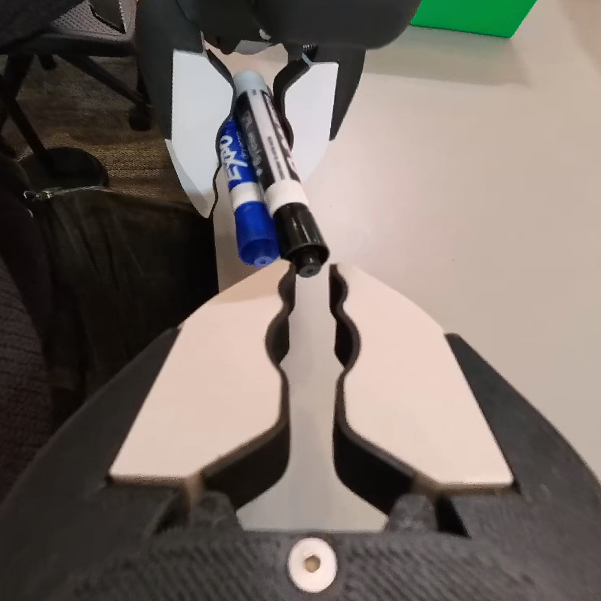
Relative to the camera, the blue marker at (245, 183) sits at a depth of 17.6 centimeters.
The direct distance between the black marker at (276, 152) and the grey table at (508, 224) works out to 22.6 centimeters.
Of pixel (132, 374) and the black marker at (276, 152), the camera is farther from the black marker at (276, 152).
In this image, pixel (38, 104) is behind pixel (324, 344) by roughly 97.7 centimeters.
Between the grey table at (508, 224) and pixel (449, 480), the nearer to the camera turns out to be pixel (449, 480).
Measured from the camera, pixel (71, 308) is 28.7 centimeters away.
